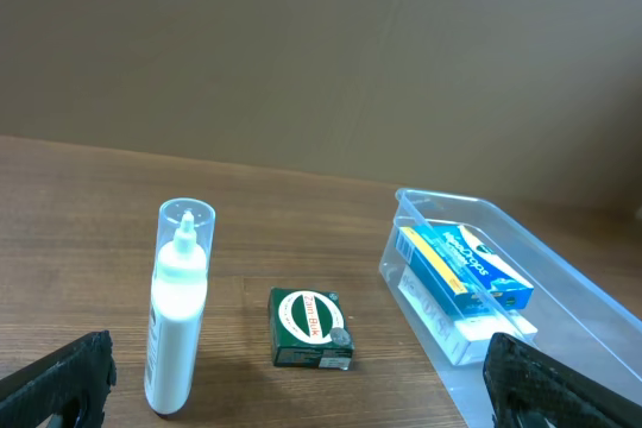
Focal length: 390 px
<question>are my fingertips right of the white bottle at (188, 215)?</question>
<answer>Yes</answer>
<question>Determine if the white bottle at (188, 215) sits right or left of the green box at (313, 344) in the picture.</question>
<answer>Left</answer>
<question>The white bottle at (188, 215) stays where it is. Does the container at (598, 339) need to move up or down in the image to get there?</question>
<answer>Up</answer>
